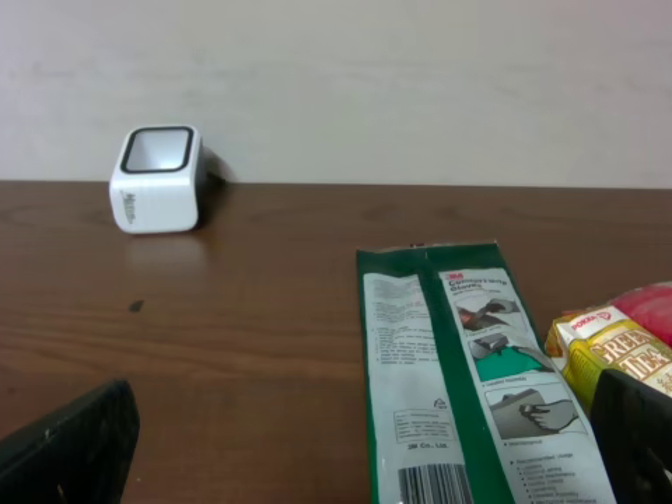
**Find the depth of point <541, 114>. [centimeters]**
55.6 cm

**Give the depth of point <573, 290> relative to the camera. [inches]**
16.0 in

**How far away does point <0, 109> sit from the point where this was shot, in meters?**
0.601 m

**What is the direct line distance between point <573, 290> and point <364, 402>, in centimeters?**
23.1 cm

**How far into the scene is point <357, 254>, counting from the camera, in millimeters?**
456 mm

